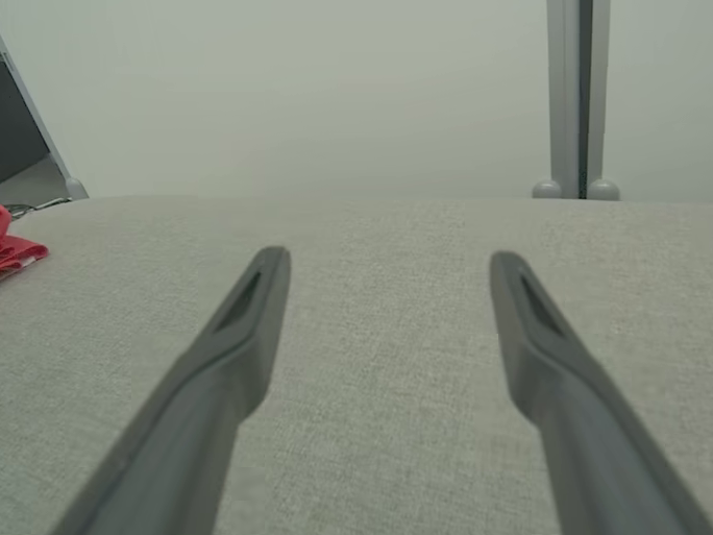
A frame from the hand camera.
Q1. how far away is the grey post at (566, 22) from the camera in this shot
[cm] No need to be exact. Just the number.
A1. 55

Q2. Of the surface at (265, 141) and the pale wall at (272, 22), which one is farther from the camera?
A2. surface at (265, 141)

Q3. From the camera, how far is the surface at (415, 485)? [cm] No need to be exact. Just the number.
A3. 20

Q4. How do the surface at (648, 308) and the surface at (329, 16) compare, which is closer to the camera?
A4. surface at (648, 308)

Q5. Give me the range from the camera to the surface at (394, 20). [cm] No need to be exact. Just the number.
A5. 62

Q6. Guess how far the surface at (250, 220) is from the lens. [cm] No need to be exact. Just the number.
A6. 46

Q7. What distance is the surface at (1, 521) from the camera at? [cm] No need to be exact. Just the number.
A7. 24

